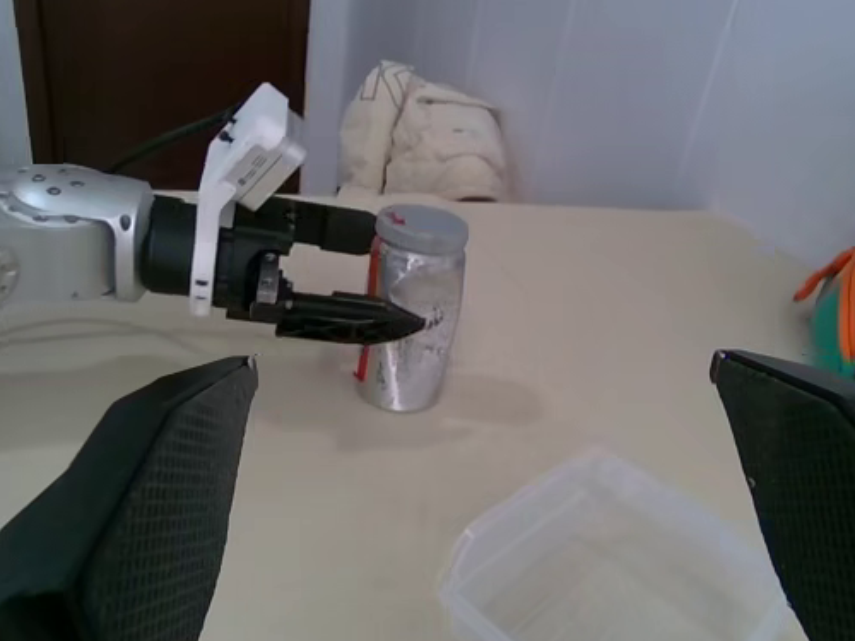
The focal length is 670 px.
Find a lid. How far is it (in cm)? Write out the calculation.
Location: (424, 229)
Edge pixels: (376, 223), (468, 235)
Span in pixels = sqrt((468 - 376)^2 + (235 - 223)^2) = 93 px
True span ≈ 4.8 cm
Depth = focal length * true span / span in pixels = 670 * 4.8 / 93 = 34.6 cm
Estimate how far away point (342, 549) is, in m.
0.29
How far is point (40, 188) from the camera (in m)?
0.29
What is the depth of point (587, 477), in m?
0.35
